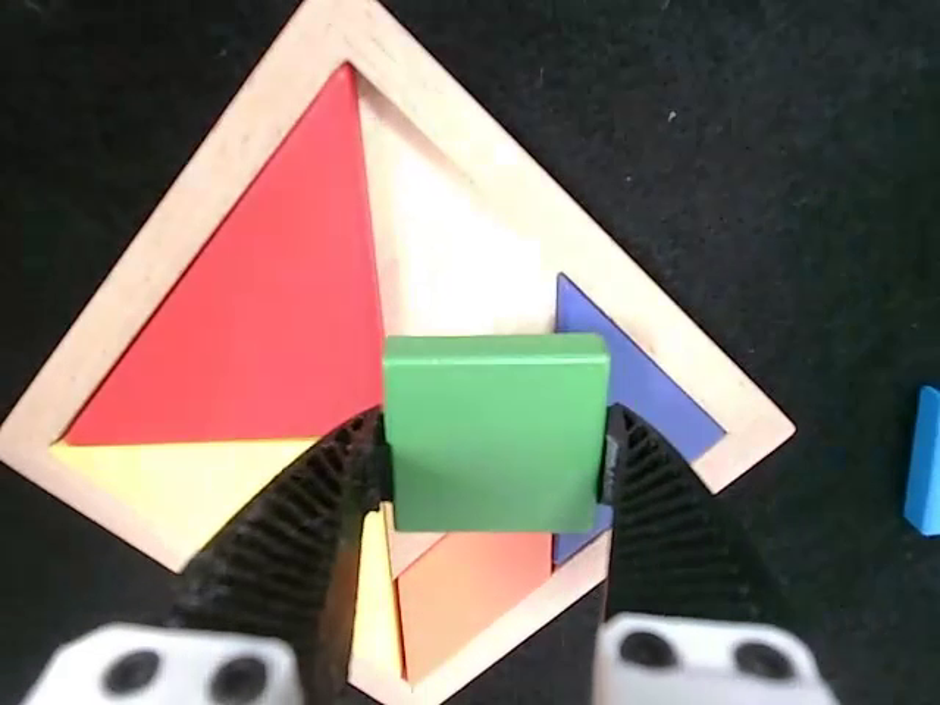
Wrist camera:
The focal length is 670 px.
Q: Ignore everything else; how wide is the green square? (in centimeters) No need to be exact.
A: 4 cm
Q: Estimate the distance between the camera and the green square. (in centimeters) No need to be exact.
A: 12 cm
